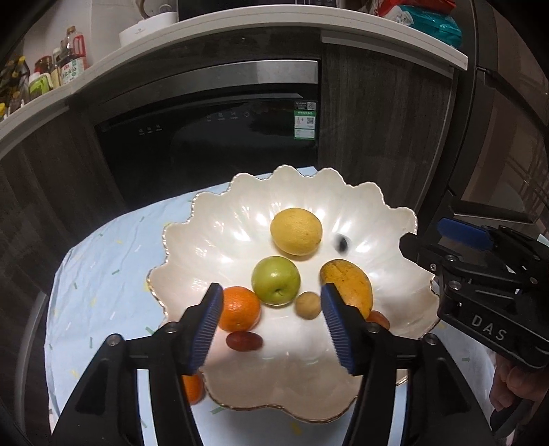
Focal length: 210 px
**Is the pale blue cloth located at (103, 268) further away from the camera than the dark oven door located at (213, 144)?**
no

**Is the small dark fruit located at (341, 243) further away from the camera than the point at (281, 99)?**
no

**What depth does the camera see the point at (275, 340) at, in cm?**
I'd say 18.3cm.

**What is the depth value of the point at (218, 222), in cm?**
25.5cm, roughly.

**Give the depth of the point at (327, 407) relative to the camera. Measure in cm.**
Estimated at 9.9cm.

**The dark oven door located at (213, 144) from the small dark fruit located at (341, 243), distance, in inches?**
approx 13.9in

